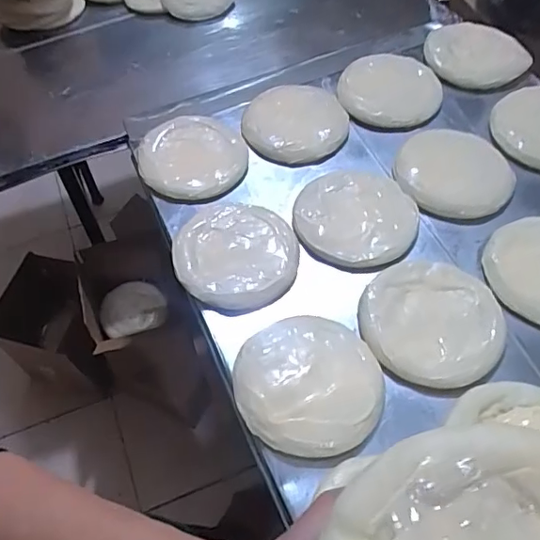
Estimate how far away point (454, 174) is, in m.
0.670
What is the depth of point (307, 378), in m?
0.514
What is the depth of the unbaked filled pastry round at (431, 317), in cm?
56.7
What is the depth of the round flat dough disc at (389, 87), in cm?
76.8
